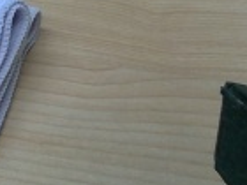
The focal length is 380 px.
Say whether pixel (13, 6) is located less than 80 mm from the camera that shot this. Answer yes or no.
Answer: No
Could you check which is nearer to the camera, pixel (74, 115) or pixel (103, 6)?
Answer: pixel (74, 115)
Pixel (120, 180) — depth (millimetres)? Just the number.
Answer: 165
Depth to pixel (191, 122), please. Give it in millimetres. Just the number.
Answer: 184
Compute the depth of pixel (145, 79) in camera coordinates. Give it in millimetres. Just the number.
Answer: 200
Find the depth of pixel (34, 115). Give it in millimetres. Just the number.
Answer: 186
